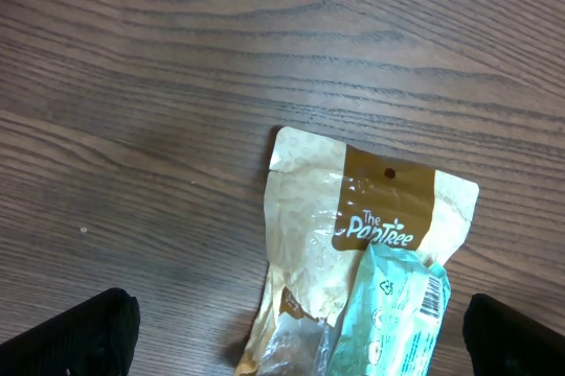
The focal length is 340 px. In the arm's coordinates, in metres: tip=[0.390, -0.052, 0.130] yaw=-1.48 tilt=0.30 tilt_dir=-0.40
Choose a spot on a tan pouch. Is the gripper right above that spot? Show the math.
Tan pouch: at (352, 197)
Where the gripper would land: (270, 211)
Error right in the picture: about 0.048 m
Error up in the picture: about 0.009 m
Picture right, in the arm's axes = (cos(yaw), sin(yaw)) = (cos(-1.48), sin(-1.48)) = (0.091, -0.996)
Picture up, in the arm's axes = (-sin(yaw), cos(yaw)) = (0.996, 0.091)
Move = error right * picture right + error up * picture up = 0.048 * (0.091, -0.996) + 0.009 * (0.996, 0.091) = (0.013, -0.047) m
Target = tip + move = (0.390, -0.052) + (0.013, -0.047) = (0.403, -0.099) m
Distance to move = sqrt(0.013^2 + (-0.047)^2) = 0.049 m
Lined up (within 0.02 m)? 0.049 >= 0.02, so no
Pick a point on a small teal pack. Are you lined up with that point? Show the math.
Small teal pack: at (396, 308)
Where the gripper would land: (270, 211)
Error right in the picture: about 0.072 m
Error up in the picture: about -0.055 m
Picture right, in the arm's axes = (cos(yaw), sin(yaw)) = (cos(-1.48), sin(-1.48)) = (0.091, -0.996)
Picture up, in the arm's axes = (-sin(yaw), cos(yaw)) = (0.996, 0.091)
Move = error right * picture right + error up * picture up = 0.072 * (0.091, -0.996) + (-0.055) * (0.996, 0.091) = (-0.048, -0.077) m
Target = tip + move = (0.390, -0.052) + (-0.048, -0.077) = (0.342, -0.129) m
Distance to move = sqrt((-0.048)^2 + (-0.077)^2) = 0.091 m
Lined up (within 0.02 m)? 0.091 >= 0.02, so no
